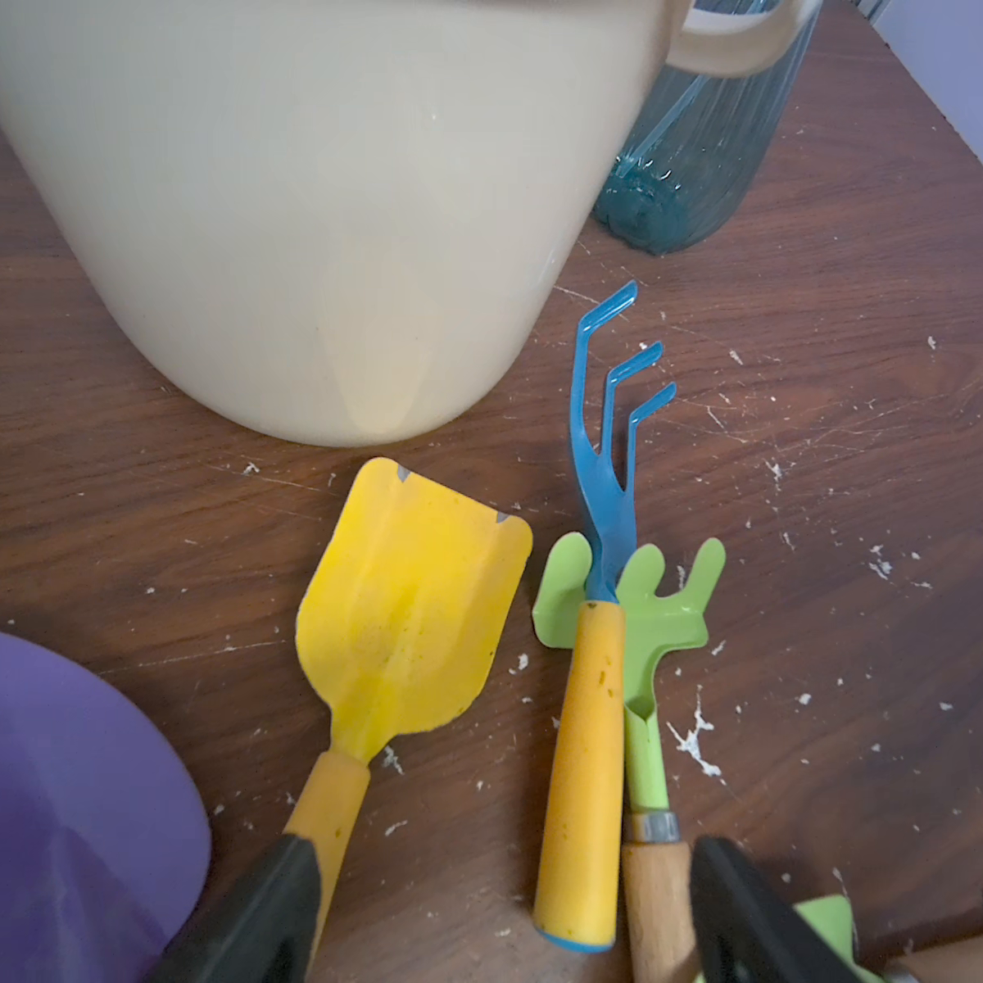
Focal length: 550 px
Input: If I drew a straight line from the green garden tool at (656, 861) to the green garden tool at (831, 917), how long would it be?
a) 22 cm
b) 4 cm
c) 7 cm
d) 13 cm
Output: c) 7 cm
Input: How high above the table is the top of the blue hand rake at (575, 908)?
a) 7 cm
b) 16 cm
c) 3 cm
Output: c) 3 cm
